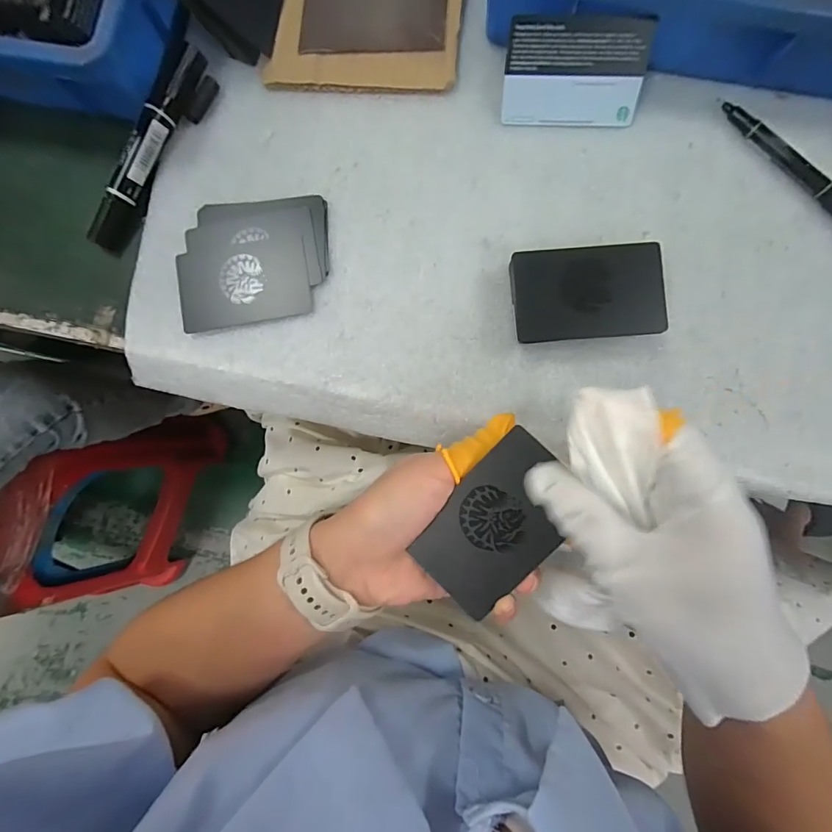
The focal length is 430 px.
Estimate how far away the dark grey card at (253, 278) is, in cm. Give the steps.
Edge pixels: (178, 292), (307, 274)
Physical span ~ 8.5 cm
Span in pixels = sqrt((307 - 178)**2 + (292 - 274)**2) = 130 px
Distance = focal length * physical span / span in pixels = 430 * 8.5 / 130 = 28.1 cm
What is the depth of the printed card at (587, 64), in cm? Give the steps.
Edge pixels: (504, 70), (646, 70)
Physical span ~ 8.8 cm
Span in pixels = 646 - 504 = 142 px
Distance = focal length * physical span / span in pixels = 430 * 8.8 / 142 = 26.6 cm
